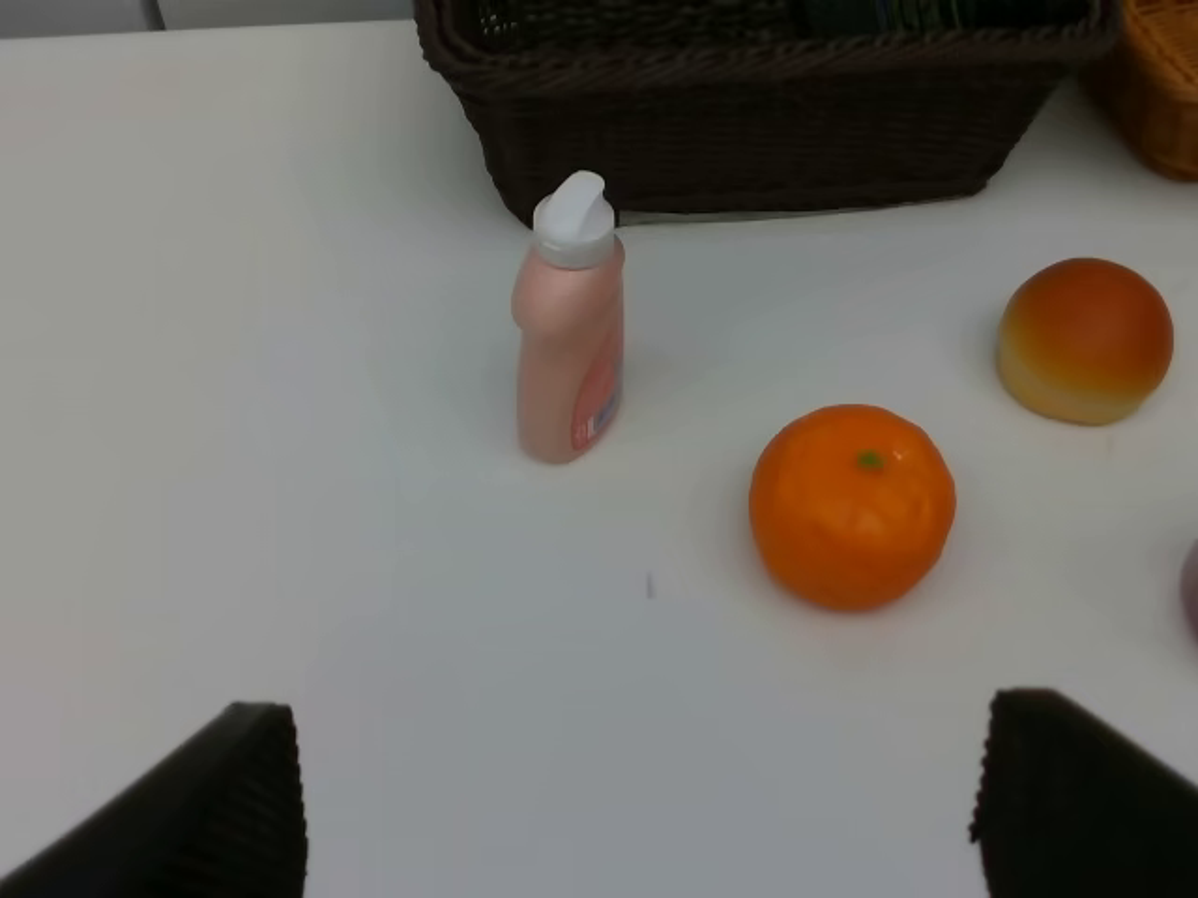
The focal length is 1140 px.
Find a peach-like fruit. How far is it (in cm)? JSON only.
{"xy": [1086, 337], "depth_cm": 44.7}
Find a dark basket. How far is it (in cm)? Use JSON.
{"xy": [749, 131], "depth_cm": 49.1}
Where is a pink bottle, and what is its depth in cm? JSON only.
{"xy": [571, 328], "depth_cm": 39.7}
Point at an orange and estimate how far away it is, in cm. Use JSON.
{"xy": [852, 507], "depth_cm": 38.3}
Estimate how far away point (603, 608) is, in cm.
41.4
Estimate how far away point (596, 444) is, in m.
0.459
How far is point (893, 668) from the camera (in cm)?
40.3
